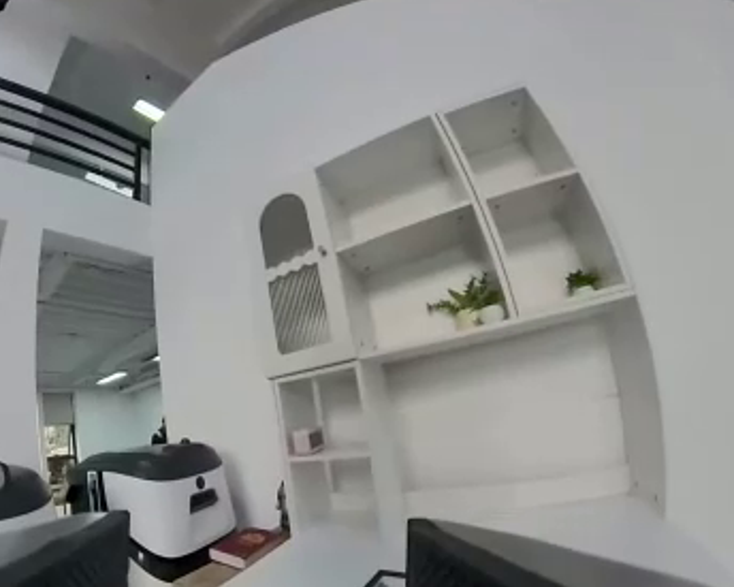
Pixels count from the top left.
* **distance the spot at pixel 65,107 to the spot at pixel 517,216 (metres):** 3.05
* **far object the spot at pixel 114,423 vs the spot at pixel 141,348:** spot at pixel 114,423
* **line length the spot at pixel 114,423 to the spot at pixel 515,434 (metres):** 6.80
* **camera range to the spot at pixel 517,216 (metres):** 0.97
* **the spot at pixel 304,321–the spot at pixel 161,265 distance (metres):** 1.48
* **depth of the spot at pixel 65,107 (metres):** 1.73
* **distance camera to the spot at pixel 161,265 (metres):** 1.83
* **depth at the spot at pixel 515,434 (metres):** 0.93
